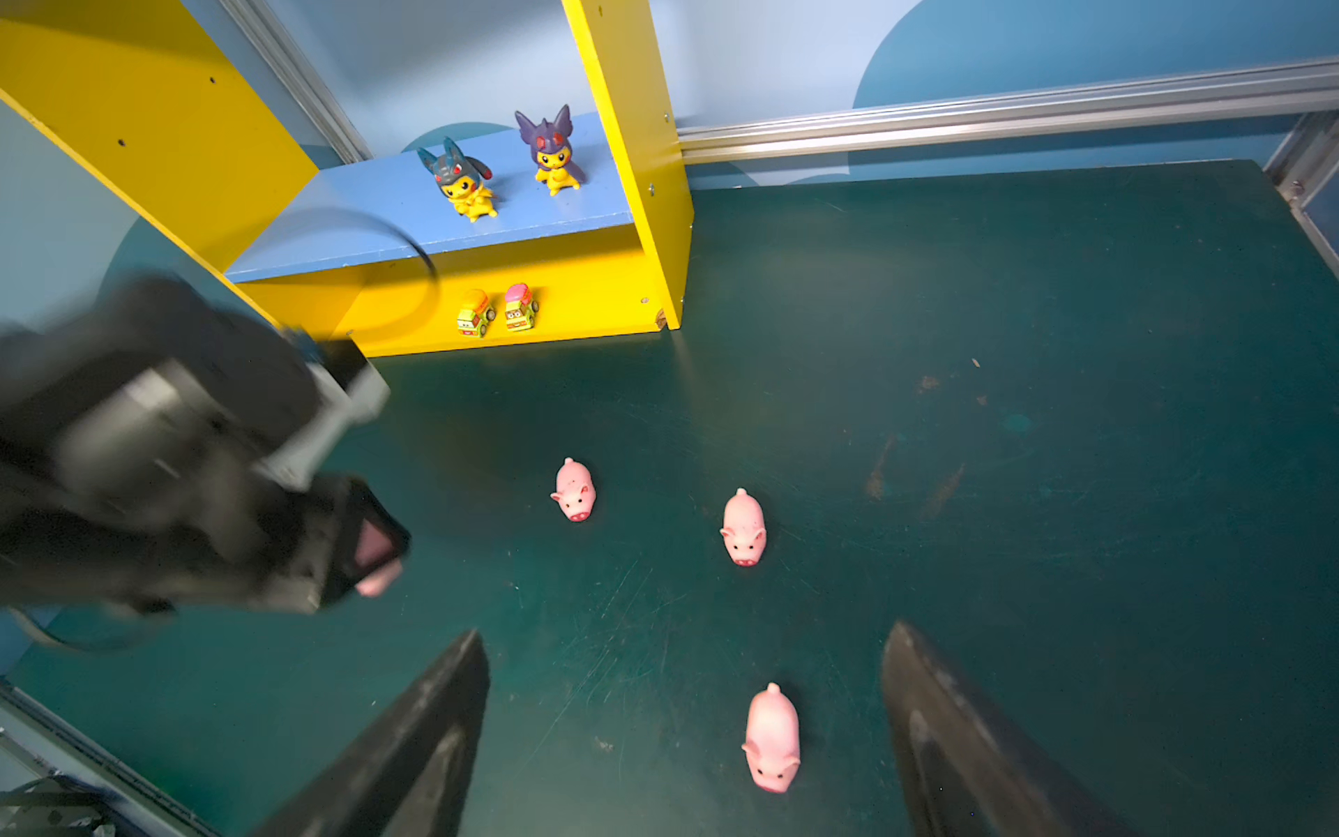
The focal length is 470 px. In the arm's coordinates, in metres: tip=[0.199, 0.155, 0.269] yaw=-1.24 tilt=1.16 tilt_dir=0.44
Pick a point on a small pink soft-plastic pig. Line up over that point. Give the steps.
Small pink soft-plastic pig: pixel (774, 722)
Where the gripper would land: (768, 753)
Error right in the image ≈ 0.005 m
Error up in the image ≈ 0.014 m
Image right, in the arm's axes = (cos(yaw), sin(yaw)) = (cos(-1.24), sin(-1.24)) = (0.325, -0.946)
Image up, in the arm's axes = (-sin(yaw), cos(yaw)) = (0.946, 0.325)
Move = error right × image right + error up × image up = 0.005 × (0.325, -0.946) + 0.014 × (0.946, 0.325) = (0.015, 0.000) m
Goal = tip + move = (0.199, 0.155) + (0.015, 0.000) = (0.214, 0.155) m
Distance to move = √(0.015² + 0.000²) = 0.015 m
Lined up to begin with (within 0.02 m)? 0.015 < 0.02, so yes
